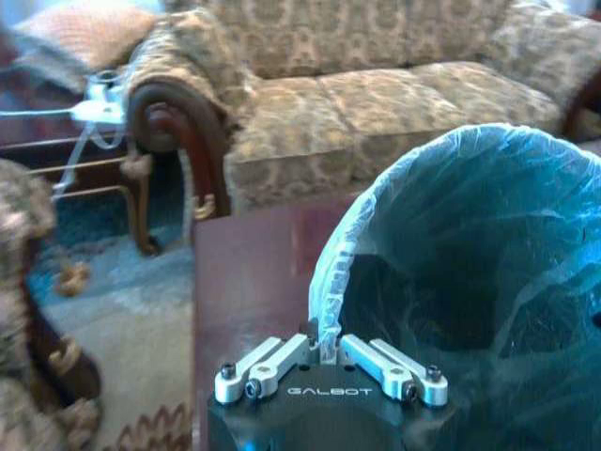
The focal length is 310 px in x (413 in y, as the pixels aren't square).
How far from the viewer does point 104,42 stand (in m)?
1.26

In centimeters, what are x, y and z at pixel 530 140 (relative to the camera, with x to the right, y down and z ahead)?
(15.7, -4.6, 20.9)

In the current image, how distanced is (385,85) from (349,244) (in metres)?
1.52

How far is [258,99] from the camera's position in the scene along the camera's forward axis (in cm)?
140.4

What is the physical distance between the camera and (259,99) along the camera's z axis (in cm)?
141.4

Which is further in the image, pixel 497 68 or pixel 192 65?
pixel 497 68

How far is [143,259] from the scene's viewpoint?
1.44 meters

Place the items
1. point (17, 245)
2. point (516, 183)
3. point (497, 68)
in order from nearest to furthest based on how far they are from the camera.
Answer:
point (516, 183), point (17, 245), point (497, 68)

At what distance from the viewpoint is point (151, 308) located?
1269mm

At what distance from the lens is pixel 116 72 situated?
46.84 inches

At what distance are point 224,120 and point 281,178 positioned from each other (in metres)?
0.28

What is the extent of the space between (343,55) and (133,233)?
4.138 feet

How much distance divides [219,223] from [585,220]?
734mm

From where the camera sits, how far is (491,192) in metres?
0.24

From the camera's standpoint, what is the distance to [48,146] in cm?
108.7

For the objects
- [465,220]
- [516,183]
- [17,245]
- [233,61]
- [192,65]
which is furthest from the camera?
[233,61]

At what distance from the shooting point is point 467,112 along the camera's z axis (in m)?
1.41

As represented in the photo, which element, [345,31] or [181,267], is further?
[345,31]

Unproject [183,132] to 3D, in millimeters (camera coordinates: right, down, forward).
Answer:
(-437, -264, 1107)

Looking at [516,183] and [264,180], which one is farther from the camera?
[264,180]

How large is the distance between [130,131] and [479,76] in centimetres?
171.0

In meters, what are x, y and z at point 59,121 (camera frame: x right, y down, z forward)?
(-0.930, -0.306, 1.155)

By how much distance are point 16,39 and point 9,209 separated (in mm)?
1209
